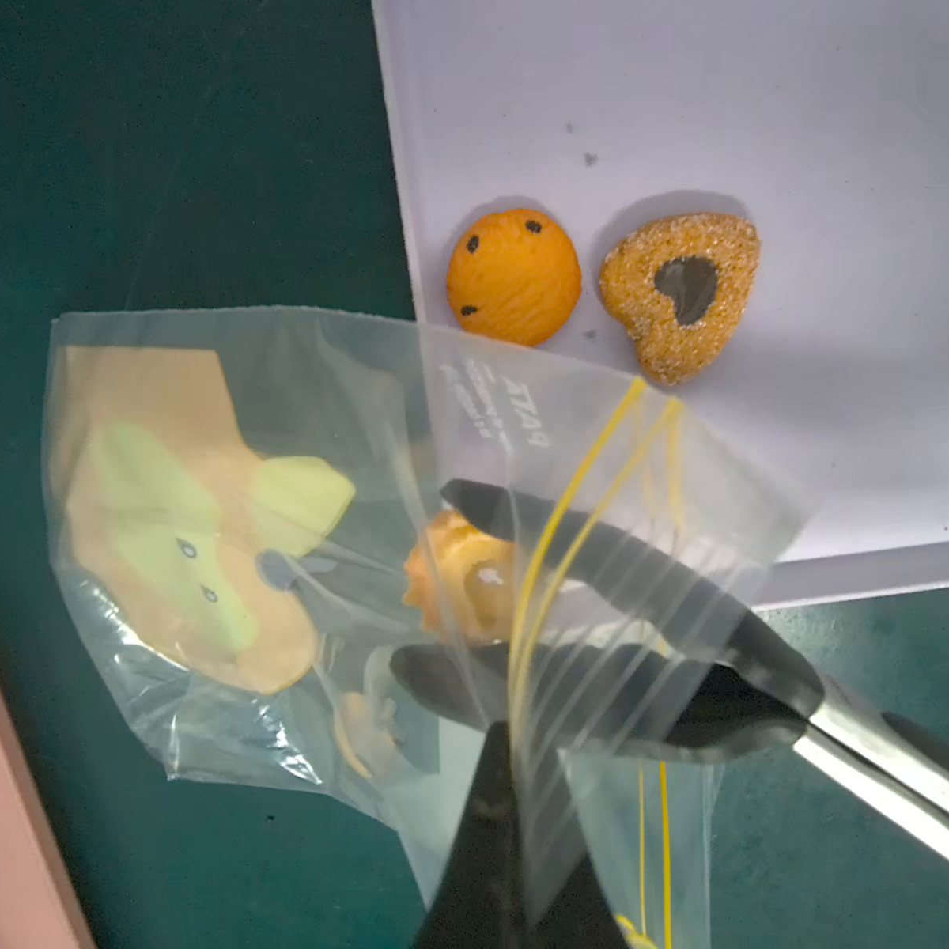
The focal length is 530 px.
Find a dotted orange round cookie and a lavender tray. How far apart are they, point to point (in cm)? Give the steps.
Dotted orange round cookie: pixel (512, 274), depth ≈ 16.7 cm
Lavender tray: pixel (914, 247), depth ≈ 18.0 cm
Gap across the image ≈ 13.7 cm
Depth gap = 18.0 − 16.7 = 1.3 cm
Straight-line distance = √(gap across the image² + depth gap²) = √(13.7² + 1.3²) = 13.8 cm
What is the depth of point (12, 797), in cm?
21.0
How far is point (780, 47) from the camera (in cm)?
16.3
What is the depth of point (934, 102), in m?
0.169
